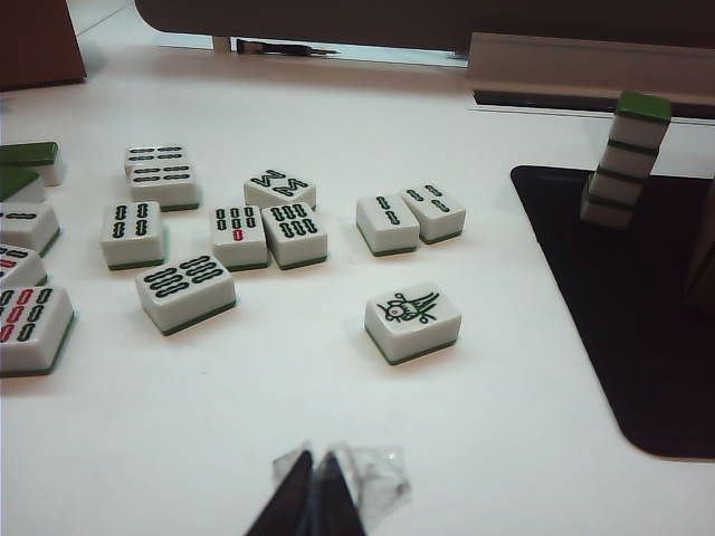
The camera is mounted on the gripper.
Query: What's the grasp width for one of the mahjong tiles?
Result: approximately 0.05 meters
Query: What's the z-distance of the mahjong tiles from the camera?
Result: approximately 0.26 meters
